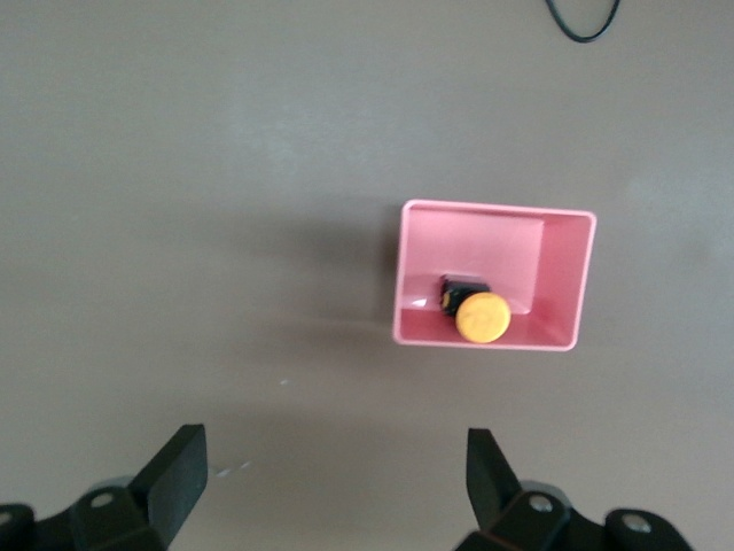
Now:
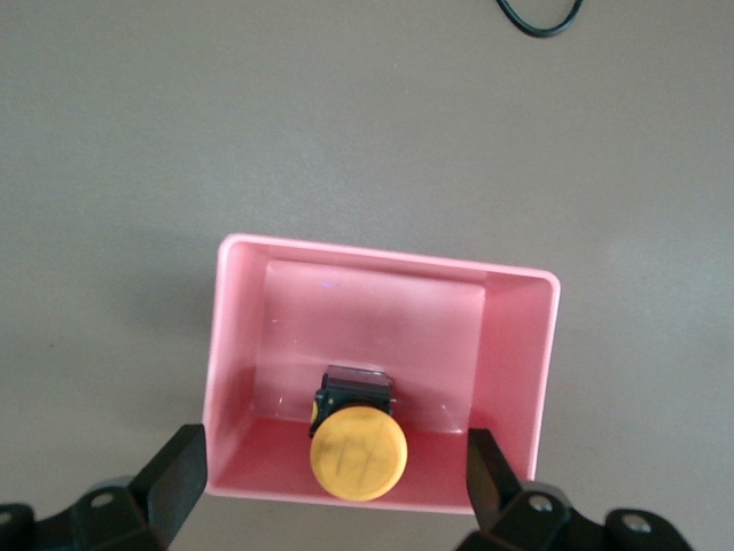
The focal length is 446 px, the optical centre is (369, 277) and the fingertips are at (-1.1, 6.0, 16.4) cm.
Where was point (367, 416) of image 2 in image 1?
[489, 296]
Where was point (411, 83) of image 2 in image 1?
[494, 83]
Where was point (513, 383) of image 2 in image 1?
[564, 279]
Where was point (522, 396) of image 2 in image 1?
[570, 285]
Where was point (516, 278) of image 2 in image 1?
[567, 216]
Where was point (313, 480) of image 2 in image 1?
[455, 334]
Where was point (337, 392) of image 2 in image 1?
[460, 287]
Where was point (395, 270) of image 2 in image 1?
[488, 212]
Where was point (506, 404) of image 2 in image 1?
[559, 291]
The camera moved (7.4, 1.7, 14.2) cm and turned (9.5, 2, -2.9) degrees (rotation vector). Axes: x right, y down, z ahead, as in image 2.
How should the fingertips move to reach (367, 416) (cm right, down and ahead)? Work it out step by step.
Match in image 1: (489, 296)
Lens distortion: small
Without the rotation = (489, 296) rotated by (-9.5, -2, 2.9) degrees = (472, 377)
Parallax in x = 472 - 367 = 105 px
Pixels from centre = 472 - 369 = 103 px
Depth = (focal length * move right - pixels from centre * move ahead) / parallax = (446 * 7.4 - 103 * 14.2) / 105 = (3300.4 - 1462.6) / 105 = 1837.8 / 105 = 17.5 cm
Right of the camera = (x - centre x) * depth / focal length = (367 - 369) * 17.5 / 446 = -0.1 cm
Down from the camera = (y - centre y) * depth / focal length = (416 - 277) * 17.5 / 446 = 5.5 cm
From the fingertips = (right, down, depth) - fingertips = (-0.1, 5.5, 17.5) - (-1.1, 6.0, 16.4) = (1.0, -0.5, 1.1) cm
Between the fingers? maybe
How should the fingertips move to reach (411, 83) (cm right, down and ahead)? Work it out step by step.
Match in image 1: (494, 83)
Lens distortion: small
Without the rotation = (494, 83) rotated by (-9.5, -2, 2.9) degrees = (478, 173)
Parallax in y = 173 - 83 = 90 px
Pixels from centre = 173 - 277 = -104 px
Depth = (focal length * move down - pixels from centre * move ahead) / parallax = (446 * 1.7 - (-104) * 14.2) / 90 = (758.2 - (-1476.8)) / 90 = 2235 / 90 = 24.8 cm
Right of the camera = (x - centre x) * depth / focal length = (411 - 369) * 24.8 / 446 = 2.3 cm
Down from the camera = (y - centre y) * depth / focal length = (83 - 277) * 24.8 / 446 = -10.8 cm
From the fingertips = (right, down, depth) - fingertips = (2.3, -10.8, 24.8) - (-1.1, 6.0, 16.4) = (3.4, -16.8, 8.4) cm
Between the fingers? no
